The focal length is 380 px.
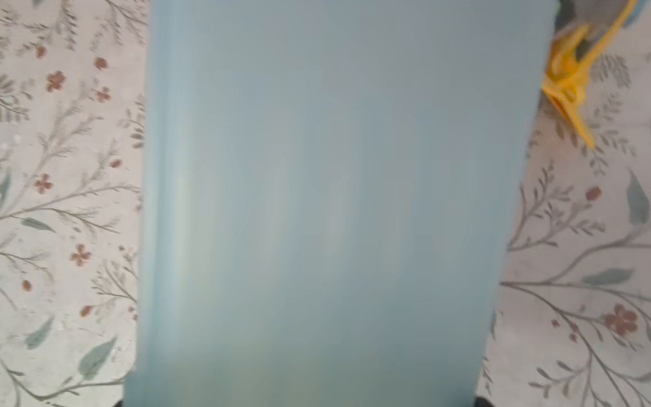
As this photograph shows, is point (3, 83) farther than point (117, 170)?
Yes

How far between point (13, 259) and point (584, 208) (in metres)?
0.379

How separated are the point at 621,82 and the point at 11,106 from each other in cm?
43.9

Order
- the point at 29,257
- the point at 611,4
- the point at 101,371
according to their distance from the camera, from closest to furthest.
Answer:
the point at 611,4
the point at 101,371
the point at 29,257

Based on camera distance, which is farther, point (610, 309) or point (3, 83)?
point (3, 83)

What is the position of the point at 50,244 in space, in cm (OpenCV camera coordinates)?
(-19.5, 2.7, 25.8)

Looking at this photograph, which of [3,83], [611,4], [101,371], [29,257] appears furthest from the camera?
[3,83]

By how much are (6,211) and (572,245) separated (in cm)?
38.1

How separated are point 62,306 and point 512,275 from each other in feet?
0.947

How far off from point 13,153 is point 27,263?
84mm

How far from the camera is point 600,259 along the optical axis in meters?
0.232

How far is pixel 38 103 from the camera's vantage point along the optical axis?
0.941 feet

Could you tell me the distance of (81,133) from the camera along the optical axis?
27.7cm

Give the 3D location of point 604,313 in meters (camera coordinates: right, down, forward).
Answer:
(0.155, 0.057, 0.225)

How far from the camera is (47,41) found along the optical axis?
0.300 m

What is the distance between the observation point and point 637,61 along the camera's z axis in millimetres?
259

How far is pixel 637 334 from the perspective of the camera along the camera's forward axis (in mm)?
221

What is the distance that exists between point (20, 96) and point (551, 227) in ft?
1.290

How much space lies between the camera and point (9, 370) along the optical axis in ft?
0.785

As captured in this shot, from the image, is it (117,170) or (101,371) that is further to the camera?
(117,170)

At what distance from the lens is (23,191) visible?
0.270 m

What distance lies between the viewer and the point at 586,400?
21.5cm

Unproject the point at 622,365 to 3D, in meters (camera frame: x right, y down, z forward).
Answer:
(0.160, 0.082, 0.218)
